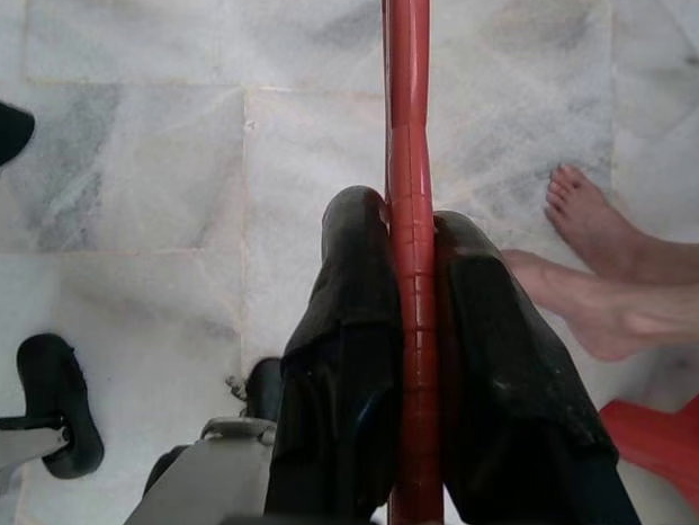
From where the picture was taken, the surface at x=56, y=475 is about 0.577 m away.
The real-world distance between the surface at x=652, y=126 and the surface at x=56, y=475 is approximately 1.009 m.
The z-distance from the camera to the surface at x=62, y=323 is 0.606 m.
